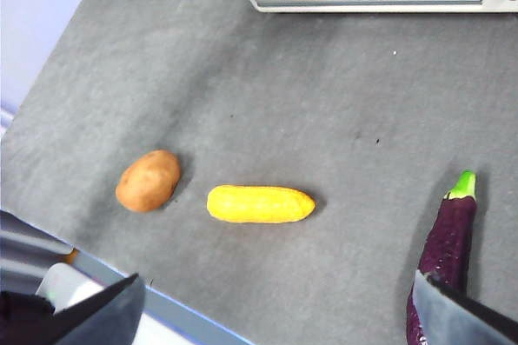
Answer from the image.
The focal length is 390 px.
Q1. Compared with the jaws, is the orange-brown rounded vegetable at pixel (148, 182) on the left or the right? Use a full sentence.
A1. Relative to my fingers, the orange-brown rounded vegetable at pixel (148, 182) is on my left.

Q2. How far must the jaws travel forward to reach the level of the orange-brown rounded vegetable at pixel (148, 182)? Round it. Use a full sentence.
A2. Looking down the gripper's axis, the fingertips are behind the orange-brown rounded vegetable at pixel (148, 182) by 37 cm.

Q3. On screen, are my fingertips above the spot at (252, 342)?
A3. Yes.

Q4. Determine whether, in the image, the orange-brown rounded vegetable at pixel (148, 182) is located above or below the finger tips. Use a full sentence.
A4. In the image, the orange-brown rounded vegetable at pixel (148, 182) is above the finger tips.

